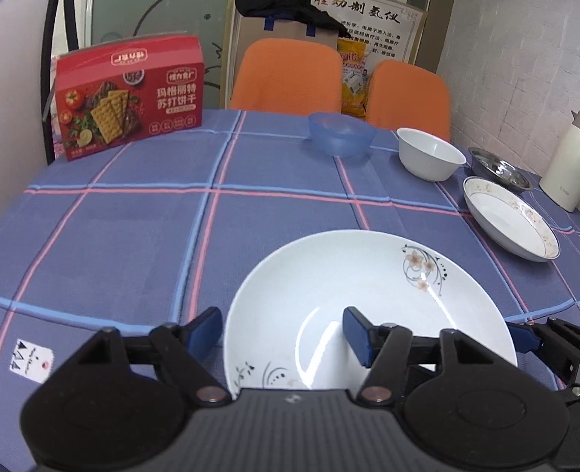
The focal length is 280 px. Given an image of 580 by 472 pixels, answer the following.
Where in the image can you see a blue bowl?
(342, 134)

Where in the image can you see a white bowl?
(430, 153)

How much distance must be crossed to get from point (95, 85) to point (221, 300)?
0.34 metres

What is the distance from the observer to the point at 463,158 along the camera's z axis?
0.36 metres

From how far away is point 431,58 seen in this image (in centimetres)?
114.7

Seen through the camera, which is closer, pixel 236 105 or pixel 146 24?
pixel 236 105

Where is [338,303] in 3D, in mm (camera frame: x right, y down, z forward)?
(31, 44, 176)

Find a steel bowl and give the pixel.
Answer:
[500, 170]

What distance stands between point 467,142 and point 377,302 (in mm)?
1184

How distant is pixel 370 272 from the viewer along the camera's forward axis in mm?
190

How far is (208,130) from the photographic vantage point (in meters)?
0.41

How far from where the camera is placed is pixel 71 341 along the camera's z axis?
136 millimetres

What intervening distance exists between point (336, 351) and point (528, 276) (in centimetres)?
27.6

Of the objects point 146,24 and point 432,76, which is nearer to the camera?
point 432,76

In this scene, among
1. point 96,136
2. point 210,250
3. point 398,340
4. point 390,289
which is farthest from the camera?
point 96,136

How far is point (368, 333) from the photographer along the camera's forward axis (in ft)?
0.38

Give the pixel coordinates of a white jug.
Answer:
(566, 166)

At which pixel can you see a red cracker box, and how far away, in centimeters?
[129,102], 32.3 centimeters

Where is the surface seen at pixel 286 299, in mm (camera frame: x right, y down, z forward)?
(-2, 37, 164)

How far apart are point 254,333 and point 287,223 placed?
0.13 metres

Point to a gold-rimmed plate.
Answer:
(511, 219)

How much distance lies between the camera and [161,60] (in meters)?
0.32

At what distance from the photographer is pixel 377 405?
0.06 meters
